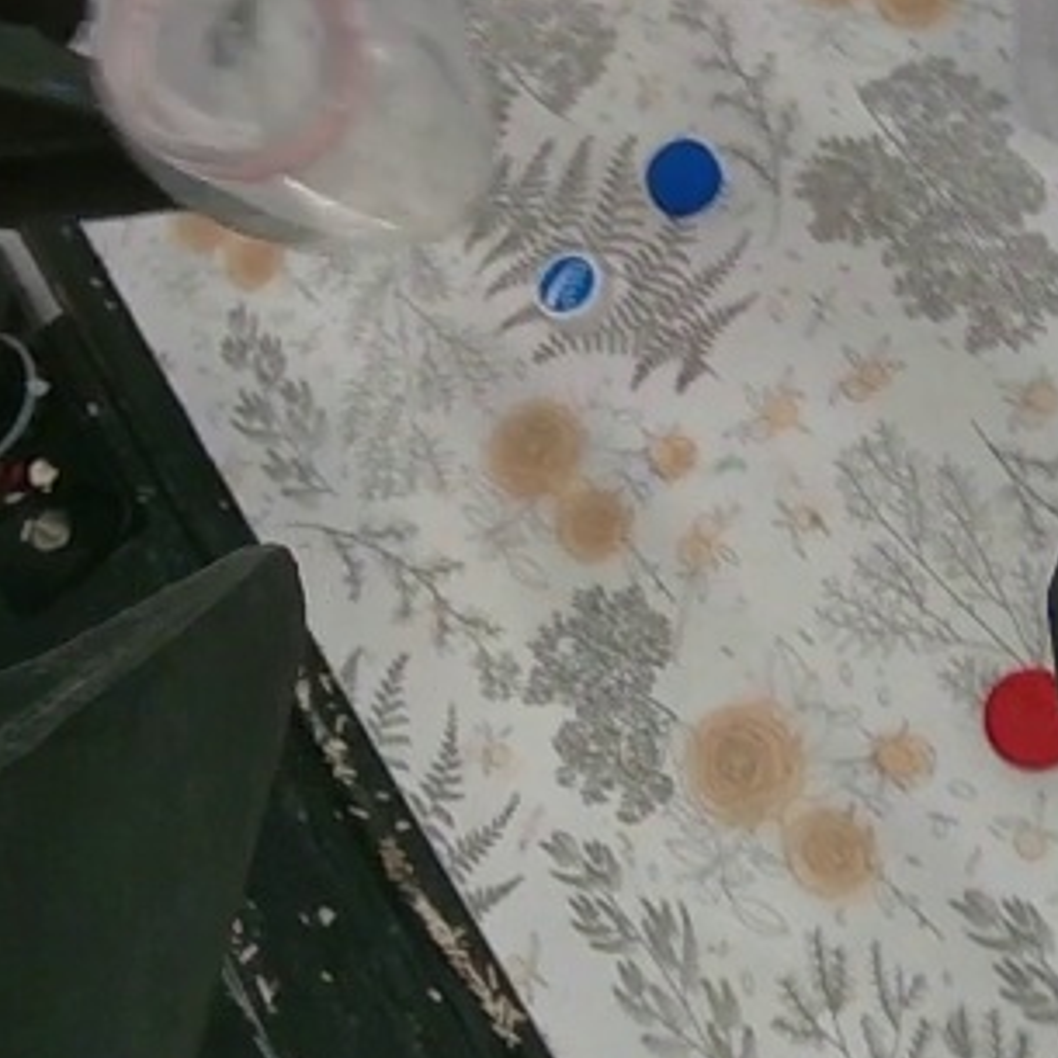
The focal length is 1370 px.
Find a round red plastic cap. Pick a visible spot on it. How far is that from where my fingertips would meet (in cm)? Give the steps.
Where the fingertips would meet: pixel (675, 572), depth: about 14.9 cm
Round red plastic cap: pixel (1028, 730), depth: about 43.6 cm
Forward = object depth - fingertip depth = 43.6 - 14.9 = 28.7 cm
Right of the fingertips: about 11.0 cm
Down from the fingertips: about 8.8 cm
Straight-line distance = sqrt(forward^2 + right^2 + down^2) = sqrt(28.7^2 + 11.0^2 + 8.8^2) = 32.0 cm
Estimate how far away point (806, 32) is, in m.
0.565
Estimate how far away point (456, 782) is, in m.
0.494
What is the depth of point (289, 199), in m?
0.183
